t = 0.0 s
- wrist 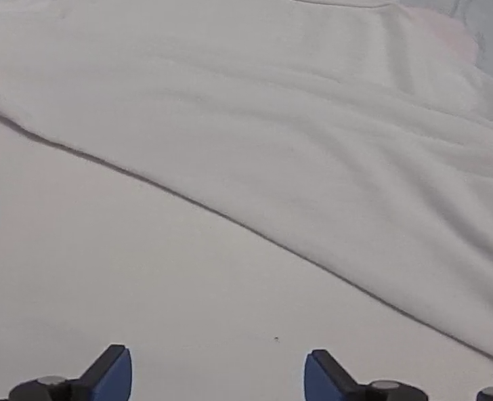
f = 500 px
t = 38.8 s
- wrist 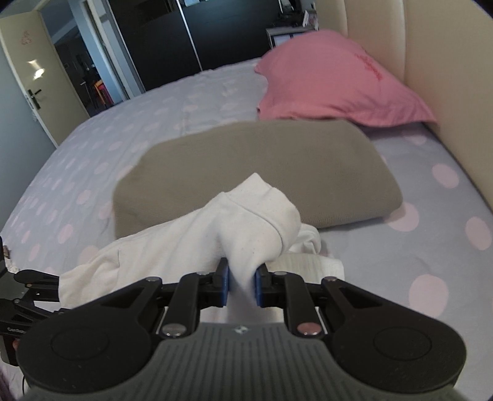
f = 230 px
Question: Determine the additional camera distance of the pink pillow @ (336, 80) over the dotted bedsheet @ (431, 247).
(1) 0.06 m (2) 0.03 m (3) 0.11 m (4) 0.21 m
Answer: 4

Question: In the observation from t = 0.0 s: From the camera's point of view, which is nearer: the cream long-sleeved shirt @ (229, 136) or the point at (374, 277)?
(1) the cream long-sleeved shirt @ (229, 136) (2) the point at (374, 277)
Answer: 2

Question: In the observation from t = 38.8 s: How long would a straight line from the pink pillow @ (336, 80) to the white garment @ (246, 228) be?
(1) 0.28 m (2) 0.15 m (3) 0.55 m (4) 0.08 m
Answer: 3

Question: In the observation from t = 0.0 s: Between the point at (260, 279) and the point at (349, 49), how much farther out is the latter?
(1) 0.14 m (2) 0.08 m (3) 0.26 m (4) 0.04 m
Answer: 2

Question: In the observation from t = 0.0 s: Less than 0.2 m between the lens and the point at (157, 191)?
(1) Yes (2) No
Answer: 2

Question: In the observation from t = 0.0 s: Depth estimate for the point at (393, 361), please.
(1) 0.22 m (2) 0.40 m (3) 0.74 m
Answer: 1

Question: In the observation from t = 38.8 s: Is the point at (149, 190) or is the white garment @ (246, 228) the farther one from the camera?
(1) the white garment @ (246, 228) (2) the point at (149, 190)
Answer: 2

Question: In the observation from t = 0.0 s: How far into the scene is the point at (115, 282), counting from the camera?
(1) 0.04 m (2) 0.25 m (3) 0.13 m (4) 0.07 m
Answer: 2

